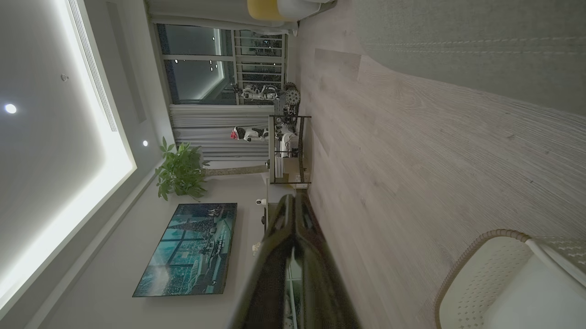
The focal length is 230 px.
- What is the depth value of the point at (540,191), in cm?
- 40.6 cm.
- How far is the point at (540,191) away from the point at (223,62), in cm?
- 407.5 cm.
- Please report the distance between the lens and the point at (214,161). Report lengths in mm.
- 3780 mm.
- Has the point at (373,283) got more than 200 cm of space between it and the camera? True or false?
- False.
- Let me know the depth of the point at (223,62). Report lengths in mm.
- 3730 mm.
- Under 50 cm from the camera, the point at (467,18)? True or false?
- True.
